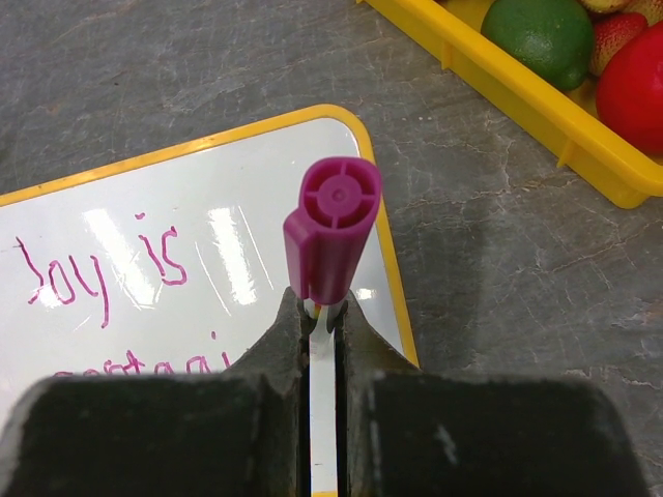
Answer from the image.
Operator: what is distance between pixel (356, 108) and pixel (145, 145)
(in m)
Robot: 0.225 metres.
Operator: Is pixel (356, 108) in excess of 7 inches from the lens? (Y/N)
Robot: Y.
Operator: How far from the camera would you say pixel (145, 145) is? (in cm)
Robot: 41.9 centimetres.
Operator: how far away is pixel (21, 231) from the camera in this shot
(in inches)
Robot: 8.8 inches.
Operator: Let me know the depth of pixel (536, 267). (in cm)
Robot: 26.7 centimetres.
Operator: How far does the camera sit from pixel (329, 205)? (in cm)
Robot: 6.0 centimetres.
